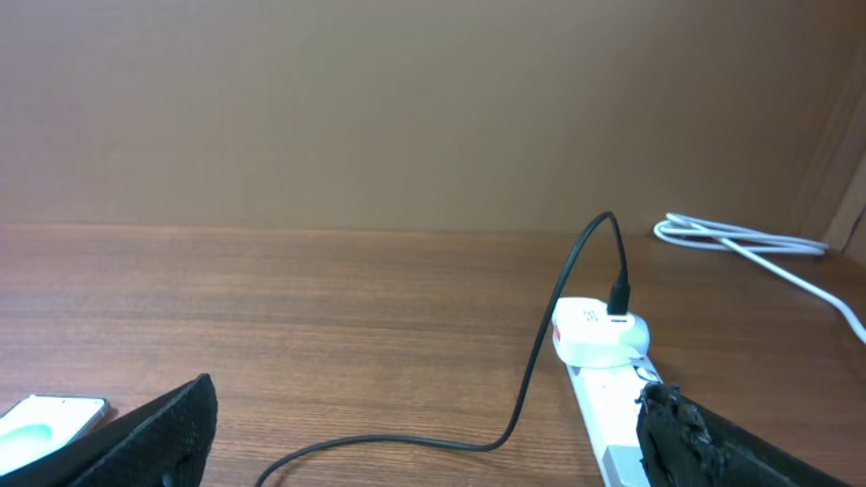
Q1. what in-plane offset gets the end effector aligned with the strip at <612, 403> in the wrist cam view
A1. right by 13.1 centimeters, then down by 16.5 centimeters

